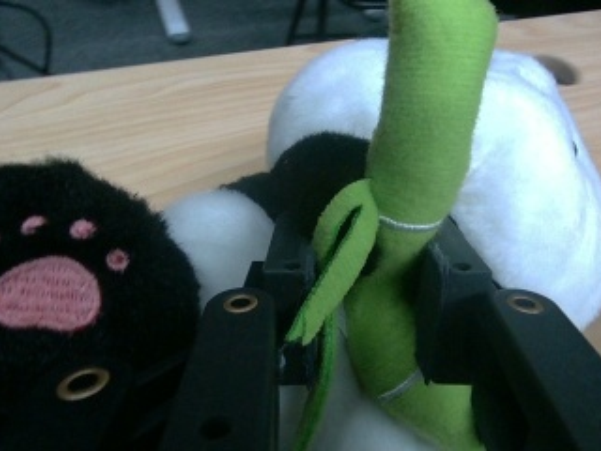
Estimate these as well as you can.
Question: how far behind the point at [55, 412], depth-wise, is the point at [549, 170] (centimeters)?
Answer: 5

Question: What depth would a depth sensor at the camera report for the point at [188, 192] (centimeters)?
Answer: 26

Question: Compared with the point at [53, 141], is the green bamboo stalk at [427, 121] farther from the camera?
Answer: No

Question: What's the spatial distance between the green bamboo stalk at [427, 121] and the point at [156, 53] (centimeters)?
Answer: 145

